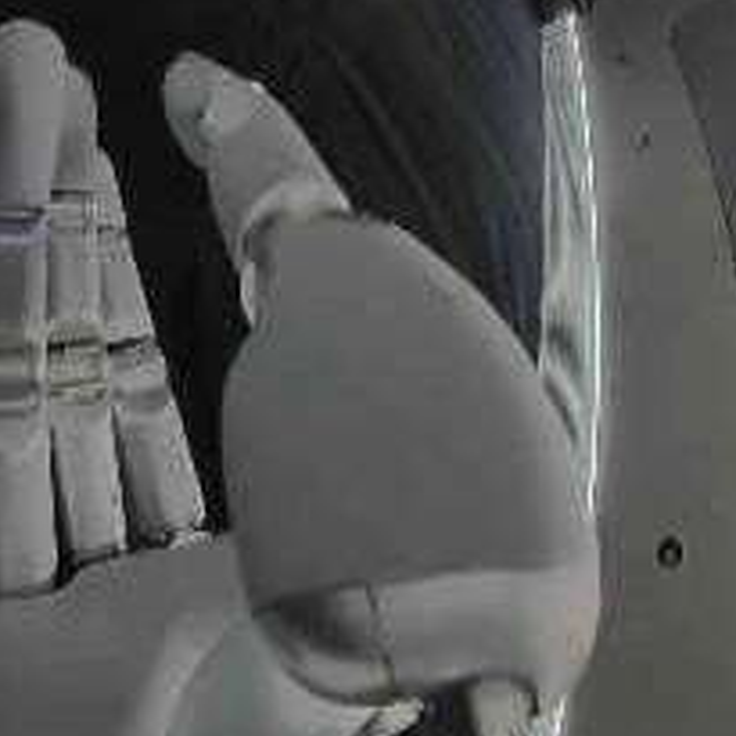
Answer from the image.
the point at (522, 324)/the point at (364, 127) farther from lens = the point at (522, 324)
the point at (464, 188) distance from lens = 1.50 m
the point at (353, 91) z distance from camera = 1.03 m
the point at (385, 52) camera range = 1.17 m
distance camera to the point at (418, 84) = 1.30 m
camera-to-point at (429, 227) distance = 1.26 m
